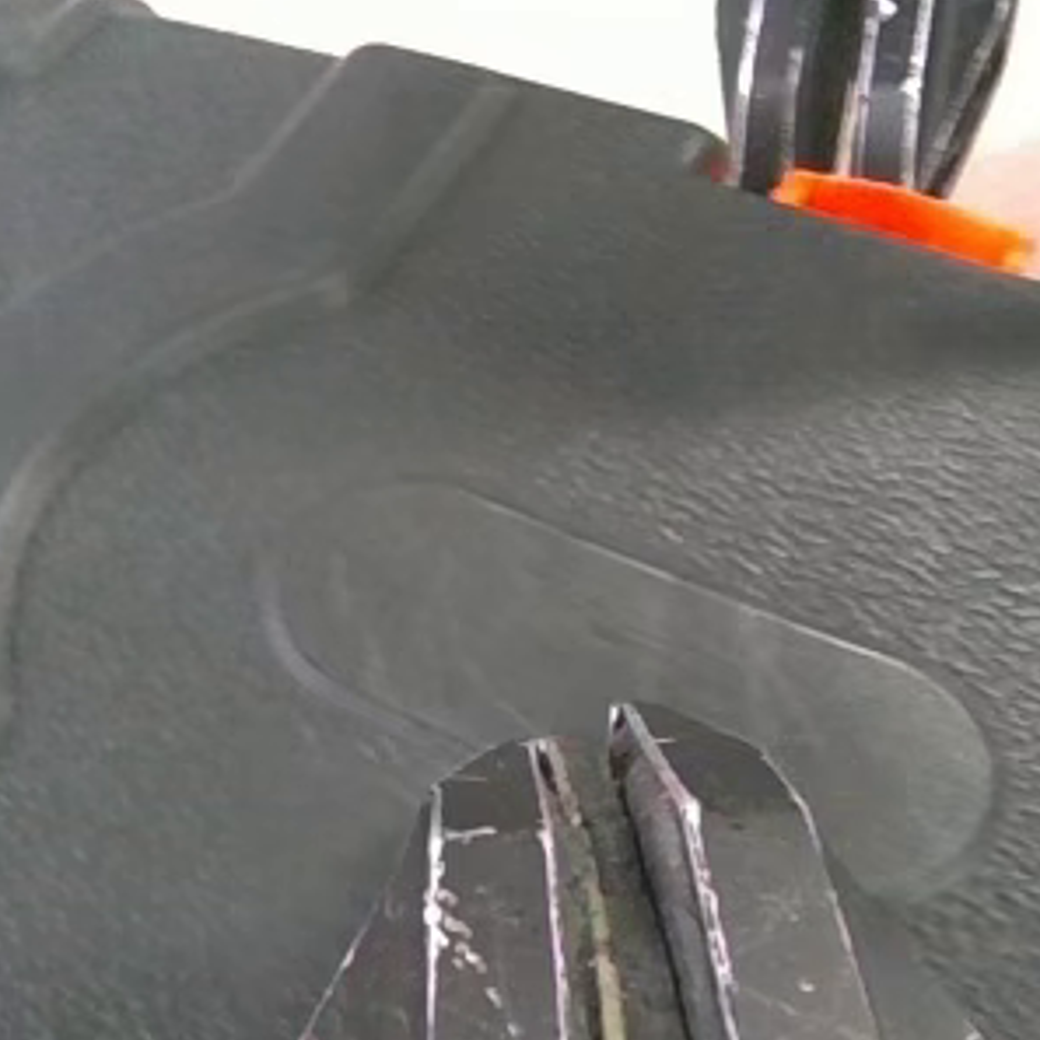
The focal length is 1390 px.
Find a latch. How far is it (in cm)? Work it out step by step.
Location: (880, 208)
Edge pixels: (785, 178), (1036, 256)
Apparent size = sqrt((1036 - 785)**2 + (256 - 178)**2) = 263 px
Physical size ~ 2.8 cm
Depth = focal length * physical size / apparent size = 1390 * 2.8 / 263 = 14.8 cm
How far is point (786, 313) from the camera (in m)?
0.141
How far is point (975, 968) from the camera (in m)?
0.119
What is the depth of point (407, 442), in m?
0.155
